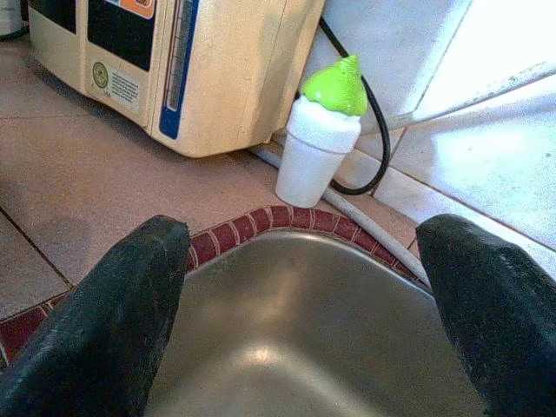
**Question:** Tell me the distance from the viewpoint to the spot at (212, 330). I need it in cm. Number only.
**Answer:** 25.3

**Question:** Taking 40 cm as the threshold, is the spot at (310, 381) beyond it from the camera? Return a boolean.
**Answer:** False

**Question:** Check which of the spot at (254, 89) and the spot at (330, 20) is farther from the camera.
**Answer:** spot at (330, 20)

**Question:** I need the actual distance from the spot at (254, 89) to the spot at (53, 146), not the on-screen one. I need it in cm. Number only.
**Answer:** 14.5

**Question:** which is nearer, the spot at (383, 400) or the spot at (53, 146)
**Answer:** spot at (53, 146)

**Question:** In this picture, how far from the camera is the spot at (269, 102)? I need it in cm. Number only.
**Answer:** 28.8

